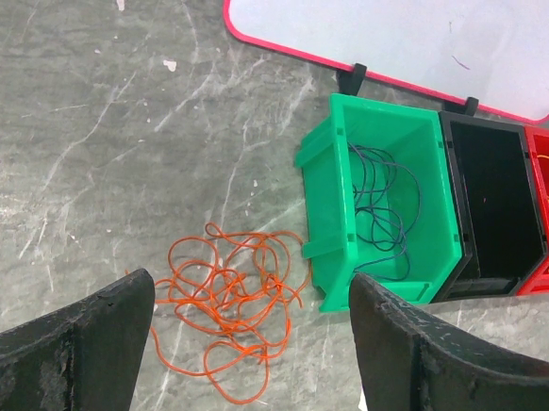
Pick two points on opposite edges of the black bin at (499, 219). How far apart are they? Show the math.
Real size ≈ 18.0 cm
Edges: (489, 296), (495, 122)
Size in pixels = √((495 - 489)² + (296 - 122)²) = 174 px
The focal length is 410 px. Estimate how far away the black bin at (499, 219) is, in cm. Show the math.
Depth = focal length · real size / size in pixels = 410 · 18.0 / 174 = 42.4 cm
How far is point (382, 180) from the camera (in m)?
0.435
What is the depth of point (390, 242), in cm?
41.7
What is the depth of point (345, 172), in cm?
32.8
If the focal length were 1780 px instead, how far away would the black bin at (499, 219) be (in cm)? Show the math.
Depth = focal length · real size / size in pixels = 1780 · 18.0 / 174 = 184.1 cm
